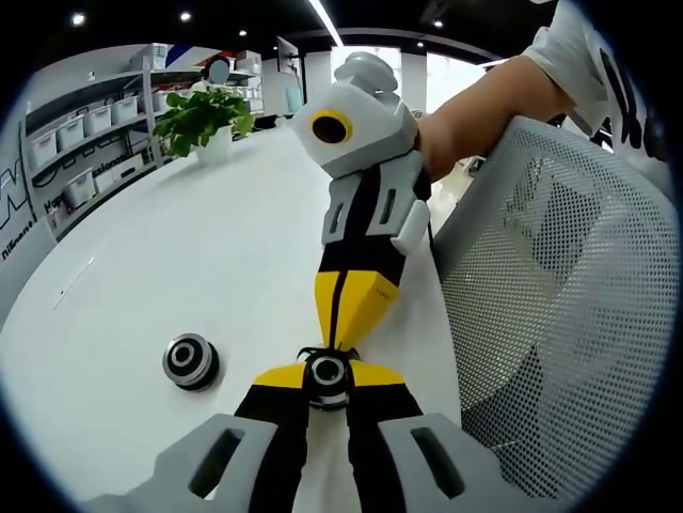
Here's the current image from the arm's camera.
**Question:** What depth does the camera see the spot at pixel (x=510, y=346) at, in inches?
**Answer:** around 4.8in

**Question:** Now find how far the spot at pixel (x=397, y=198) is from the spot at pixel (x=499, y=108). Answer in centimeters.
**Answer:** around 19.8cm

